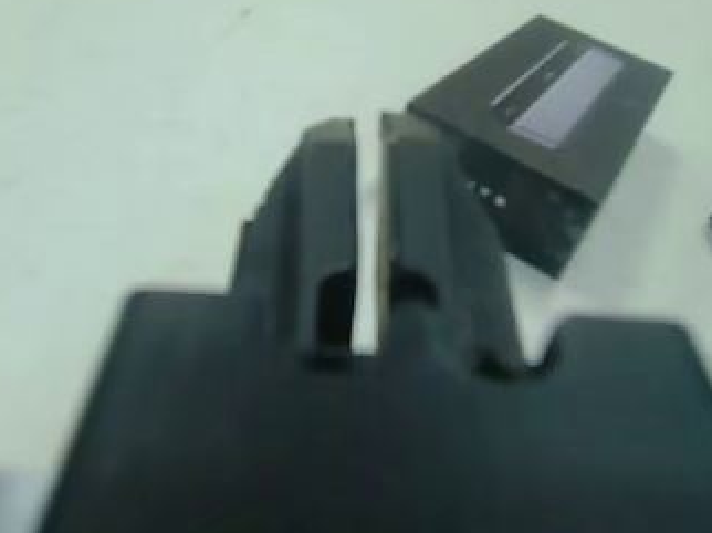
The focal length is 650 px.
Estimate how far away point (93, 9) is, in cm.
22.3
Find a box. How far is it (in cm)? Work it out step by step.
Location: (545, 113)
Edge pixels: (441, 80), (615, 176)
Size in the image = √((615 − 441)² + (176 − 80)²) = 199 px
Actual size ≈ 5.3 cm
Distance = focal length × actual size / size in the image = 650 × 5.3 / 199 = 17.3 cm
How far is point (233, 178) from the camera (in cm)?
17.0
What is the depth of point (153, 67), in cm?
20.3
